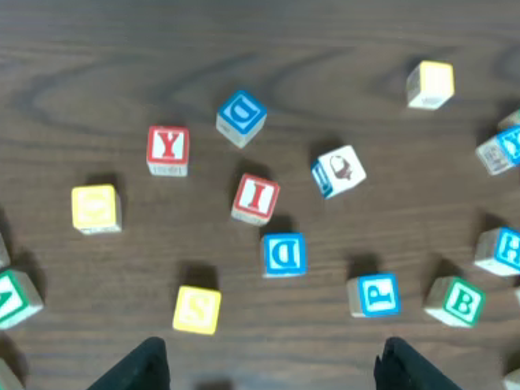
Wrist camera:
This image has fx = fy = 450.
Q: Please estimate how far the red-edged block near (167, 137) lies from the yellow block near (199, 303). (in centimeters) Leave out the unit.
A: 12.7
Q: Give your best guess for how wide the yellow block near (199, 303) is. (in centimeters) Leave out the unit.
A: 3.0
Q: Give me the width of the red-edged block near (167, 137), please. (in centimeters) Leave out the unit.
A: 3.0
